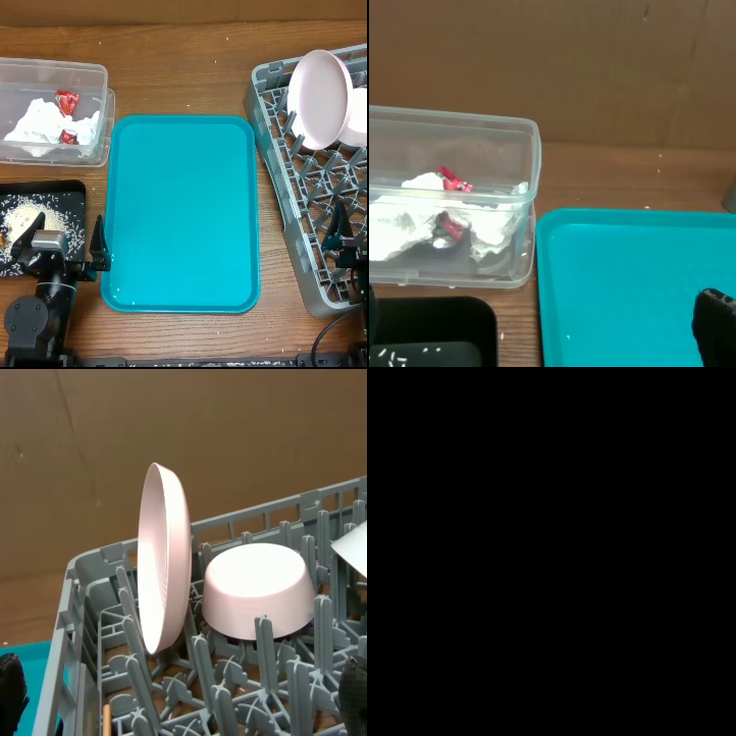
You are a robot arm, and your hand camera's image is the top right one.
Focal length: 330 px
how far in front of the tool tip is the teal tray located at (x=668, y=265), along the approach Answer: 20.9 cm along the approach axis.
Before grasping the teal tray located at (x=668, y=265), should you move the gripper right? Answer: yes
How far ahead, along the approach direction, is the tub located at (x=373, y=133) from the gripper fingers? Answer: 32.9 cm along the approach axis.
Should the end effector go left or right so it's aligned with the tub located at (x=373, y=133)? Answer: Looks like left.
